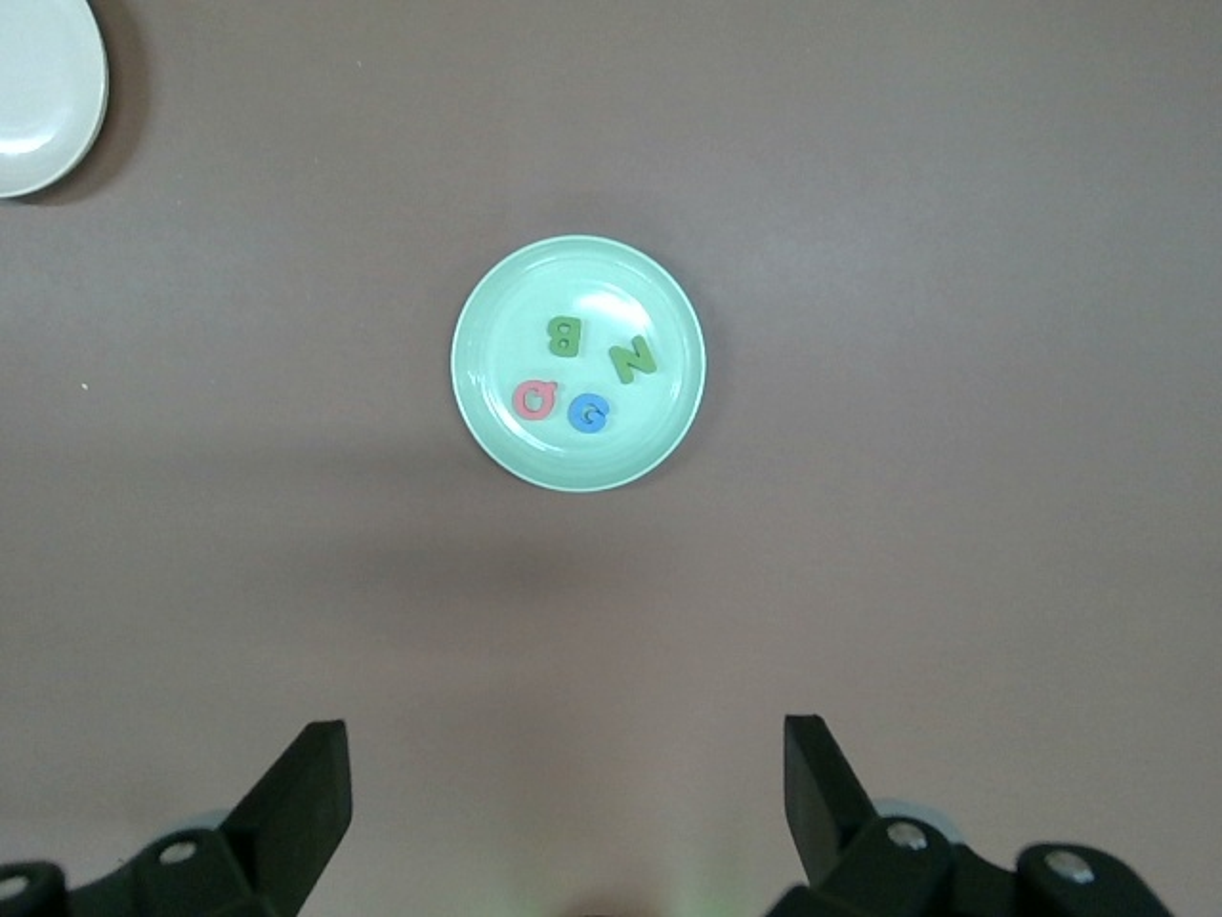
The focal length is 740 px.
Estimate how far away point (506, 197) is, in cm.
58.2
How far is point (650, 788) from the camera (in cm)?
65.5
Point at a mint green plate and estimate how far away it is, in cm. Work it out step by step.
Pixel: (579, 342)
Opposite edges: (488, 273), (667, 453)
Apparent size = √((667 − 488)² + (453 − 273)²) = 254 px
Actual size ≈ 19.7 cm
Distance from the camera = focal length × actual size ÷ apparent size = 740 × 19.7 ÷ 254 = 57.4 cm
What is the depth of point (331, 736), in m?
0.141
